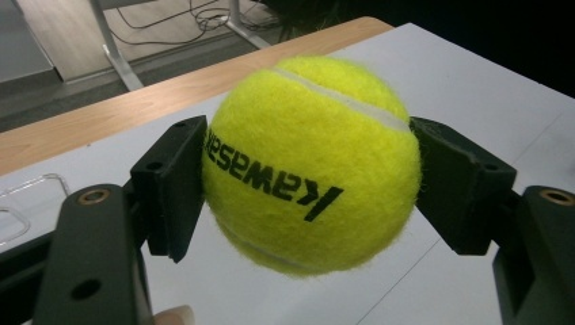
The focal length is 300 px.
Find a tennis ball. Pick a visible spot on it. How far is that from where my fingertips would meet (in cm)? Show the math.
Where the fingertips would meet: at (300, 149), depth ≈ 10.8 cm
Tennis ball: at (312, 172), depth ≈ 7.9 cm
Ahead = object depth − fingertip depth = 7.9 − 10.8 = -2.9 cm
Right of the fingertips ≈ 0.2 cm
Down from the fingertips ≈ 0.7 cm
Distance = √(ahead² + right² + down²) = √((-2.9)² + 0.2² + 0.7²) = 3.0 cm
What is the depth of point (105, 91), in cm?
147.5
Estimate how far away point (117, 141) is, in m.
0.324
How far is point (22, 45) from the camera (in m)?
1.357
